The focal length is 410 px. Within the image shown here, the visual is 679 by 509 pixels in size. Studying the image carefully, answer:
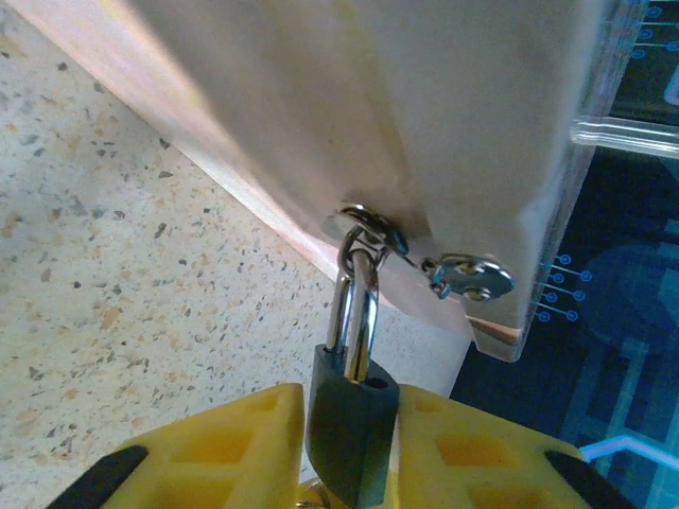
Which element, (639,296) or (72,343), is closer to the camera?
(72,343)

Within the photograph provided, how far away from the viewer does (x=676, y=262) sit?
665mm

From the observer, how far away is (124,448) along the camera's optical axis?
6.3cm

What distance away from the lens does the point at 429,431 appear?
0.069 m

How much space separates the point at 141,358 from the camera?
0.113 m

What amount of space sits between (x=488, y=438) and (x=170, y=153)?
9.3cm

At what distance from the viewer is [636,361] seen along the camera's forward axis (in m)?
0.644

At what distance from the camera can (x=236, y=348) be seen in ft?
0.486

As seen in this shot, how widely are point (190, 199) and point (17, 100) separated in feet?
0.144

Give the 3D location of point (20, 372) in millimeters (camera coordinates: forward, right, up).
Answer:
(87, -68, -25)

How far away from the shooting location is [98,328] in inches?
3.90

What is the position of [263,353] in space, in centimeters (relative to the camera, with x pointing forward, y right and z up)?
(16.5, -3.0, -4.0)

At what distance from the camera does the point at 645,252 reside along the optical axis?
686mm

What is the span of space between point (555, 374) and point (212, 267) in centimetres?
70.8

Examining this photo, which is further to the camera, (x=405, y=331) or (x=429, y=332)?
(x=429, y=332)

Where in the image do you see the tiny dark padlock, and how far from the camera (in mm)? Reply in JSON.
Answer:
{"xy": [353, 419], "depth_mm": 79}

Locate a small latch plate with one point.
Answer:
(472, 278)

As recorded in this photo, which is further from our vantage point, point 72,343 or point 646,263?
point 646,263

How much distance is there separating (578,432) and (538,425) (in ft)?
0.188
